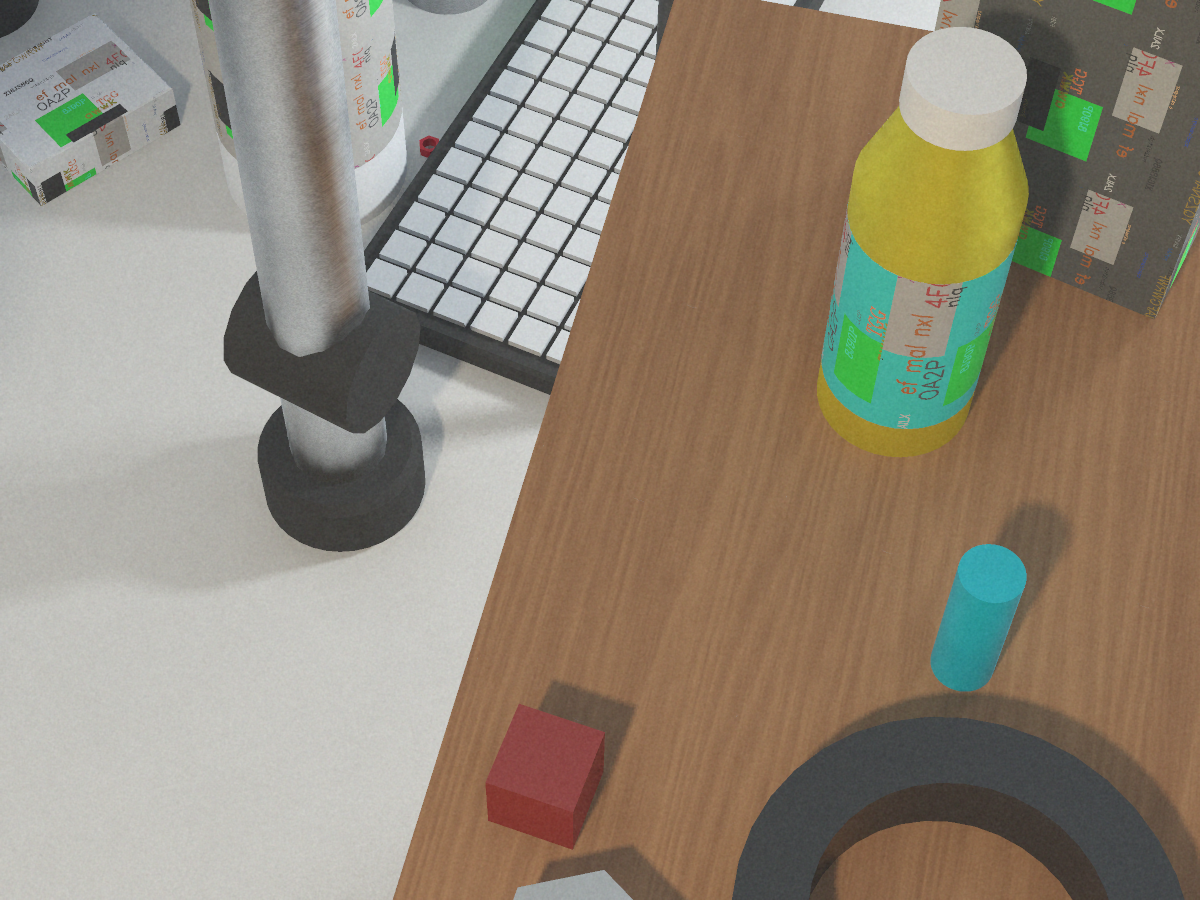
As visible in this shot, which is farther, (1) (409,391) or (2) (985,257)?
(1) (409,391)

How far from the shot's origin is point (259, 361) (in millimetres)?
807

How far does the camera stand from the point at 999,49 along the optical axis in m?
0.521

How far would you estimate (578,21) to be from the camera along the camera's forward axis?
1.052 m

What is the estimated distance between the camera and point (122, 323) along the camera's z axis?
3.147ft

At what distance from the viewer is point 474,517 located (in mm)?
903

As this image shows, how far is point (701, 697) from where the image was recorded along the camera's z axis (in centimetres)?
57.5

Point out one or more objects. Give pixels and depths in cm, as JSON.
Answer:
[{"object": "box", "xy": [78, 108], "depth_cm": 99.6}, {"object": "cylinder", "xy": [977, 617], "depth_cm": 54.3}]

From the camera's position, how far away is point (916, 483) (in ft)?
2.017

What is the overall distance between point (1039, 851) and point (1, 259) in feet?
2.032

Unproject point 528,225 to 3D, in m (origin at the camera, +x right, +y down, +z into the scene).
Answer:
(-0.034, -0.105, 0.975)

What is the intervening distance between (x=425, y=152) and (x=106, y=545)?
0.256m

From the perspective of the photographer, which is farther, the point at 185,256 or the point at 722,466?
the point at 185,256

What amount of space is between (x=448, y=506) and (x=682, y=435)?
0.299 m

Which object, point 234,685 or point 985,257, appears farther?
point 234,685

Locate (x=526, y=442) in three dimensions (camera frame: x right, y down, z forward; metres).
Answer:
(-0.033, -0.003, 0.926)

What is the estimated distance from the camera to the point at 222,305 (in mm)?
966

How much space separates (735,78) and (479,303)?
272 millimetres
